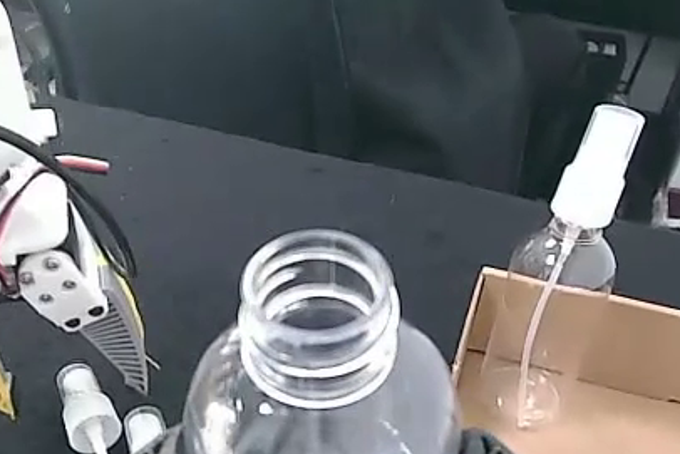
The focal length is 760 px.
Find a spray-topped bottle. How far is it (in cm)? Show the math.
Pixel: (543, 325)
Endpoints: (517, 249), (612, 281)
Apparent size = √((612 − 517)² + (281 − 249)²) = 100 px
Real size ≈ 4.0 cm
Distance from the camera = focal length × real size / apparent size = 760 × 4.0 / 100 = 30.4 cm
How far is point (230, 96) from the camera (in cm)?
81.4
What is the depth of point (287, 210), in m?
0.447
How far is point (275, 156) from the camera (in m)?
0.485
